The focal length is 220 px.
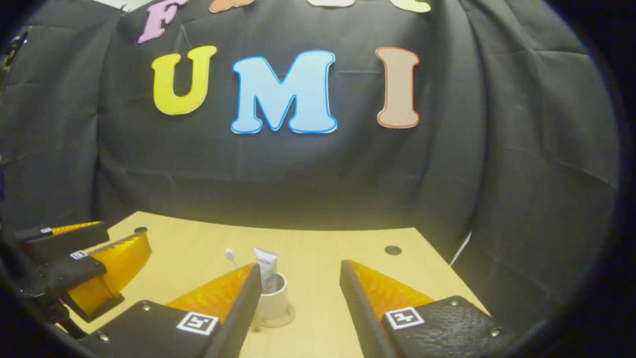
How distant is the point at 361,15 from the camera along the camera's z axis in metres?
0.589

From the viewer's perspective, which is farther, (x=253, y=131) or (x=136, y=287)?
(x=253, y=131)

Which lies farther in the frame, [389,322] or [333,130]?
[333,130]

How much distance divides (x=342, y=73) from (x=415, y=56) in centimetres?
29.7

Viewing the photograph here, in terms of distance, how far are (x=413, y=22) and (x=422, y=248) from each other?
941 millimetres

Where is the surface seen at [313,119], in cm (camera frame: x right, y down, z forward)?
(-1.2, -21.5, 67.9)

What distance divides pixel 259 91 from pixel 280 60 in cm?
14.6

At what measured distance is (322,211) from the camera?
767mm

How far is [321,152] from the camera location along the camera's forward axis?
2.326 ft

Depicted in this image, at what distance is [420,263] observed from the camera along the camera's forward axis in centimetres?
53.7

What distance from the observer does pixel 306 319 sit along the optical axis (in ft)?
1.150

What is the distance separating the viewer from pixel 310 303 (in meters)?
0.400

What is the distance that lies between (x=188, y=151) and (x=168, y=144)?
0.110 metres

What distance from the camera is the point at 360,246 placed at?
25.64 inches

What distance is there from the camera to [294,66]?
642 millimetres

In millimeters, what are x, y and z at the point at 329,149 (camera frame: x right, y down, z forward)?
(38, -110, 705)

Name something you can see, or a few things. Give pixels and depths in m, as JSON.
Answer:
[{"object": "desk", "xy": [323, 260], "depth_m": 0.576}, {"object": "coaster", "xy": [280, 319], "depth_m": 0.341}]

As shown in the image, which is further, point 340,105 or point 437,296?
point 340,105
